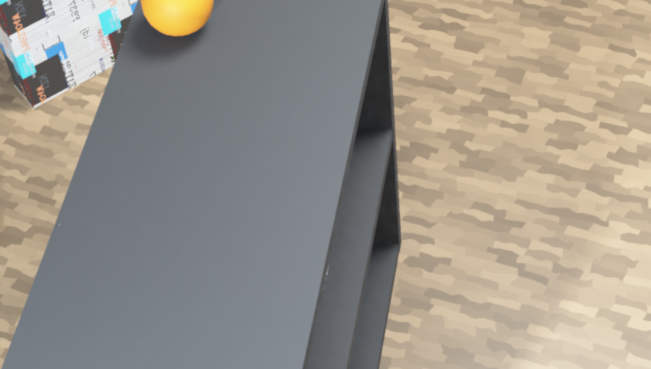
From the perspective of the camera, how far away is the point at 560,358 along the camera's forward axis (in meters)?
1.504

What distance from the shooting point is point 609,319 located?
1531 millimetres

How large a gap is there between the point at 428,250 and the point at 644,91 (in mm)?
364

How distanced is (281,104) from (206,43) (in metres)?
0.106

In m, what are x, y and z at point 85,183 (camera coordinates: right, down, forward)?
(-0.201, -0.001, 1.172)

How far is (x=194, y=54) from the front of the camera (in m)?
1.260

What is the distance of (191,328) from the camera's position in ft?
3.510

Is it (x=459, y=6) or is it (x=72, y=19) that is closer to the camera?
(x=72, y=19)

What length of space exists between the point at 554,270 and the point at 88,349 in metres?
0.677

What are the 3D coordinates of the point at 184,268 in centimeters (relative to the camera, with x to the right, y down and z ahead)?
(-11.2, 6.7, 110.7)

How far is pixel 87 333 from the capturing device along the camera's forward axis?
3.525 feet

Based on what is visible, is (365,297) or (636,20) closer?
(365,297)

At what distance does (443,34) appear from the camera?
1.831m

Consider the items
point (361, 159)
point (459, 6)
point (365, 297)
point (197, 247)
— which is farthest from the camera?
point (459, 6)

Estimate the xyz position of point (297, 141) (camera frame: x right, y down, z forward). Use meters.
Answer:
(-0.024, -0.036, 1.183)

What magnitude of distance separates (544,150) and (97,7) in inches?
23.06

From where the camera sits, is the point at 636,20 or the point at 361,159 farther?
the point at 636,20

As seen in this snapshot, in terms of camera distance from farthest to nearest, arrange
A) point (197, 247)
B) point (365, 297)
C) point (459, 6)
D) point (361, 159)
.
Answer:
point (459, 6) → point (365, 297) → point (361, 159) → point (197, 247)

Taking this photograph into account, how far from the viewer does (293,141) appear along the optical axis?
3.885 feet

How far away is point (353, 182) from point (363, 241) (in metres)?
0.075

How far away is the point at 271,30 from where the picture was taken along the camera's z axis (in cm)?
127.2

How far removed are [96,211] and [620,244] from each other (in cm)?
68.9

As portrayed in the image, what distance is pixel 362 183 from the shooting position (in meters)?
1.405
